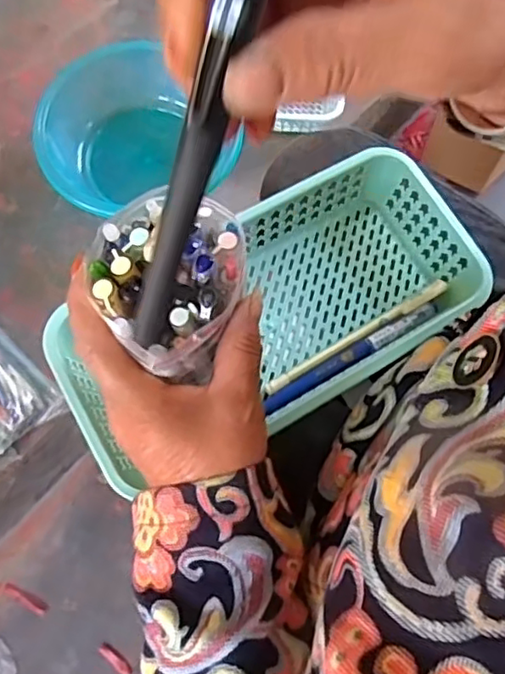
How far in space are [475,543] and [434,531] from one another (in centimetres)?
1.6

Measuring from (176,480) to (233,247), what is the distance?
0.359 feet

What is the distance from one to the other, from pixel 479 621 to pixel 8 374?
54.8 centimetres

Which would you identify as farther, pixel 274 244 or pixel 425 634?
pixel 274 244

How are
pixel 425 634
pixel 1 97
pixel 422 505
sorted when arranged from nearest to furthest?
pixel 425 634, pixel 422 505, pixel 1 97

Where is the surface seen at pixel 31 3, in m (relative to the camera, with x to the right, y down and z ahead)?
(-0.307, -0.464, 0.832)

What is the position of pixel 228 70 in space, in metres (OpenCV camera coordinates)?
(-0.006, -0.066, 0.149)

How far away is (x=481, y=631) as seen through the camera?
0.171m

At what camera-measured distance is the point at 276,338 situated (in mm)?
418

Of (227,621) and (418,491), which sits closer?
(418,491)

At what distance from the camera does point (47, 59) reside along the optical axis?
0.795m

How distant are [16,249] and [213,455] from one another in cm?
52.9

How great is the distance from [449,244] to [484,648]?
287mm

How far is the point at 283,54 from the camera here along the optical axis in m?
0.150

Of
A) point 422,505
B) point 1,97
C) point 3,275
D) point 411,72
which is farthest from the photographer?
point 1,97

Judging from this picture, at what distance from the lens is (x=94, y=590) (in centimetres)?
78.3

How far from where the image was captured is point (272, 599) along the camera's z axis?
0.914ft

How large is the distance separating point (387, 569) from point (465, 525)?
0.031 metres

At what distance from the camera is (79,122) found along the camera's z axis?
0.681 m

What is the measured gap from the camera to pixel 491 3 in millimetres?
153

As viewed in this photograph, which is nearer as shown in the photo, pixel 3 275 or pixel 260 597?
pixel 260 597

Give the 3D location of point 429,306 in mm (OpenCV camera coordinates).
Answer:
(121, -21, 416)

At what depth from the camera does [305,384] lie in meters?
0.400
